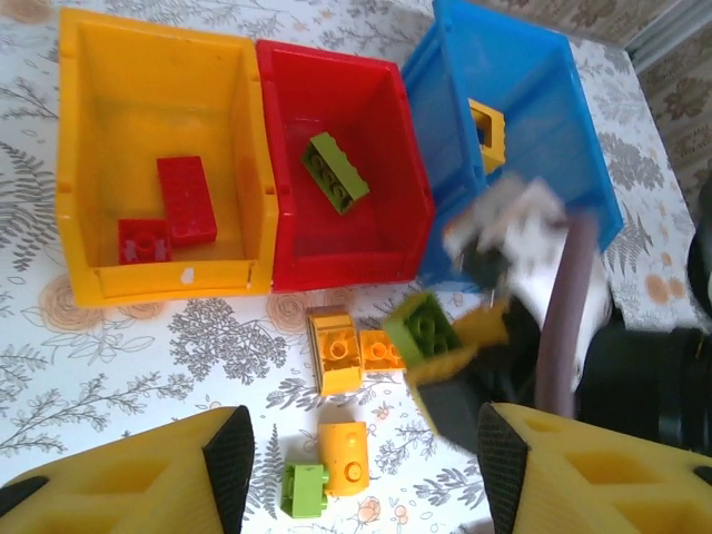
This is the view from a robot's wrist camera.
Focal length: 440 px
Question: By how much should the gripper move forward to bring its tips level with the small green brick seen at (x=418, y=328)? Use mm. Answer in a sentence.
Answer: The forward distance from the fingertips along the tool axis to the small green brick seen at (x=418, y=328) is 135 mm.

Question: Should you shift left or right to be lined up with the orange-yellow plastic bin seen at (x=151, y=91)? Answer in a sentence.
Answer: To reach the orange-yellow plastic bin seen at (x=151, y=91), the hand has to go left.

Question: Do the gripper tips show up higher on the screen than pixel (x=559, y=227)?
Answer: No.

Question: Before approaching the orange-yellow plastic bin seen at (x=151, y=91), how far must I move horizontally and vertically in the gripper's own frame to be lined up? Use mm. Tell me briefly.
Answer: The gripper should go 163 mm left and 49 mm up.

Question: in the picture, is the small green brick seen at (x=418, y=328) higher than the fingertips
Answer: Yes.

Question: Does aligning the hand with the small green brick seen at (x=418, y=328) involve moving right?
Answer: yes

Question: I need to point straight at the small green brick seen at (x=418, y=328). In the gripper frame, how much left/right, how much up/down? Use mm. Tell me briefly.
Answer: You'd move 31 mm right and 65 mm down.

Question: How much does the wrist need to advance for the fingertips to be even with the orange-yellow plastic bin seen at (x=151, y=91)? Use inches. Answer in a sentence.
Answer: Depth-wise, along the approach, the orange-yellow plastic bin seen at (x=151, y=91) lies in front of the fingers by 11.3 in.

